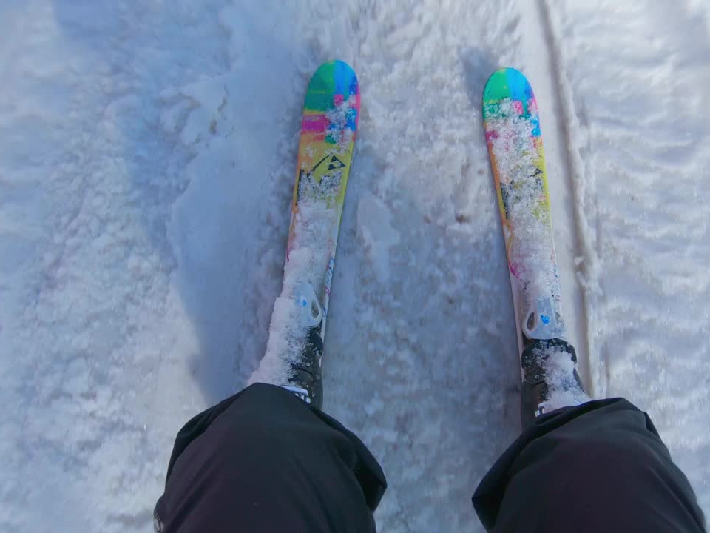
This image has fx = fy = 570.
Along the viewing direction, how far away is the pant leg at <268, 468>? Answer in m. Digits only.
0.626
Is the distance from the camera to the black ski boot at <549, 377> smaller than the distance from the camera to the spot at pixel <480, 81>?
Yes
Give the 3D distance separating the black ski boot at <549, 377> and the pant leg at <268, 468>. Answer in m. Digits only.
0.483
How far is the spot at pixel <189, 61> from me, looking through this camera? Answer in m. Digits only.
1.038
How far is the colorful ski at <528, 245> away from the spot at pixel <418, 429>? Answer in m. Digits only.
0.369
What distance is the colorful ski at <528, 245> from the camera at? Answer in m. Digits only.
0.997
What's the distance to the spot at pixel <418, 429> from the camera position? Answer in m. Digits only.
0.970
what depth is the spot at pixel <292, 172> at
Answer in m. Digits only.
1.051
